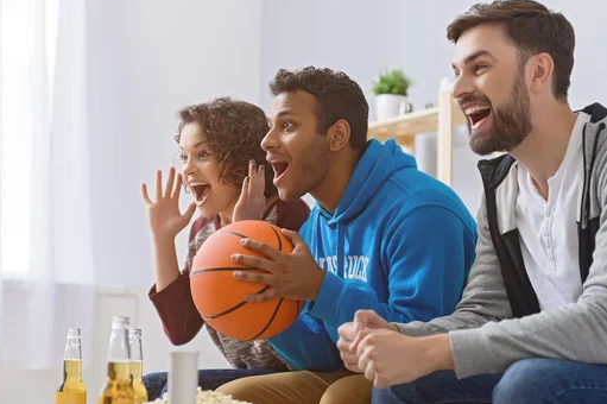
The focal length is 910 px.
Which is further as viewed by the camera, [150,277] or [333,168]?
[150,277]

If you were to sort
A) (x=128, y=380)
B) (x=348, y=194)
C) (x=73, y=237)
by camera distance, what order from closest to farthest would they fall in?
(x=128, y=380) < (x=348, y=194) < (x=73, y=237)

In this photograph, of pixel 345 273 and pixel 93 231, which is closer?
pixel 345 273

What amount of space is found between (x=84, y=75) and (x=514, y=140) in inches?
106

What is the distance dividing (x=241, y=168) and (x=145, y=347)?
1642mm

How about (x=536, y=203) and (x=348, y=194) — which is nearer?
(x=536, y=203)

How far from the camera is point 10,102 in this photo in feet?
12.5

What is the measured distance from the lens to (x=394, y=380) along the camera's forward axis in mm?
1383

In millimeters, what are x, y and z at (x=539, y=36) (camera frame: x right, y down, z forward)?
(447, -313, 1719)

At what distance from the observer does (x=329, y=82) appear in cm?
230

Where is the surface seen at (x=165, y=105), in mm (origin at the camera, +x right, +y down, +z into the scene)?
(-637, -448, 4208)

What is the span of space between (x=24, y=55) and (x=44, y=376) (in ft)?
4.41

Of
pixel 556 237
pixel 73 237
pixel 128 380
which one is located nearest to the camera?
pixel 128 380

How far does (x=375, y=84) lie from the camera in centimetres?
372

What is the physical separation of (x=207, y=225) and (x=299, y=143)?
629mm

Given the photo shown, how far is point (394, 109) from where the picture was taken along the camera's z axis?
3632mm

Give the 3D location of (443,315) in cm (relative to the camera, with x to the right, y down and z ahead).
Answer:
(30, 24, 194)

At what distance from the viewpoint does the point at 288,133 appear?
7.44 feet

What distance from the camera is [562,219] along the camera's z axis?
160 centimetres

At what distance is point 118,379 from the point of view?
50.9 inches

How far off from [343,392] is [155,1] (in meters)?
2.86

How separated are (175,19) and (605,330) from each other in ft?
10.9

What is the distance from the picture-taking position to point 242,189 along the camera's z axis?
236 centimetres
